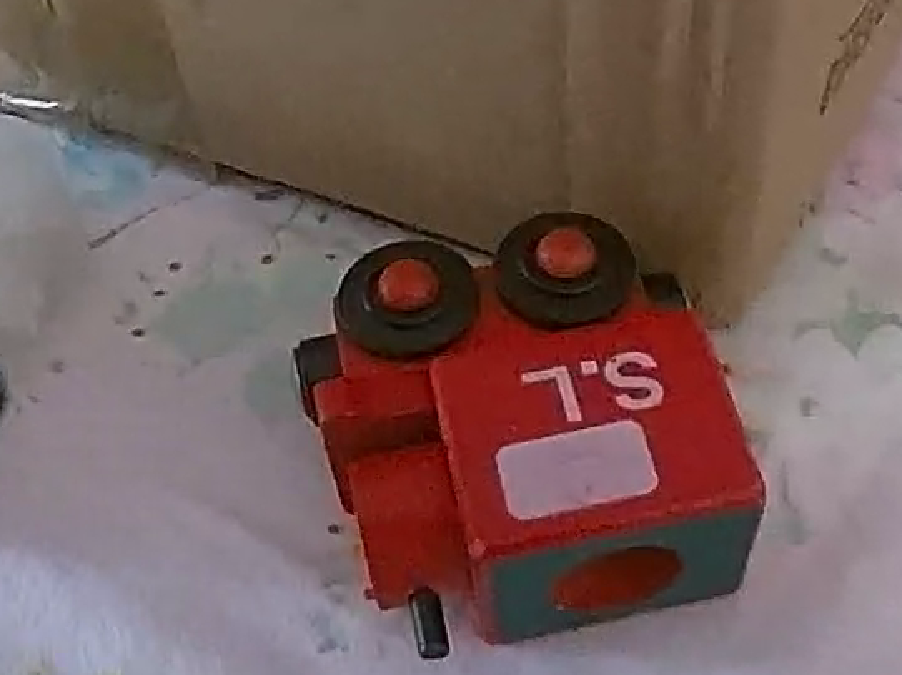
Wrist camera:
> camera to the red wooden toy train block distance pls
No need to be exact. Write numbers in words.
Fifteen centimetres.
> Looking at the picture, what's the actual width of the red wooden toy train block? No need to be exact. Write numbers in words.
Five centimetres.
